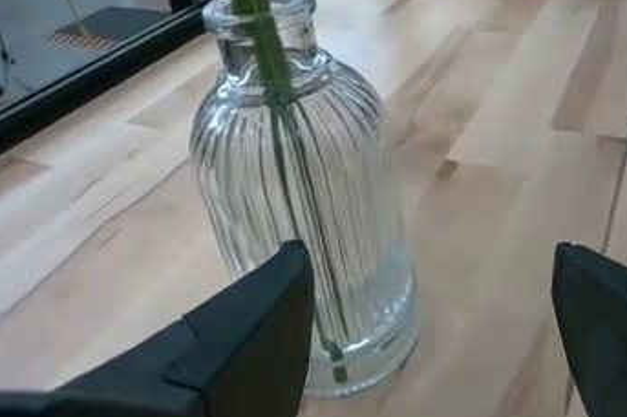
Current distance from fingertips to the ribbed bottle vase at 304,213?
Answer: 2.9 inches
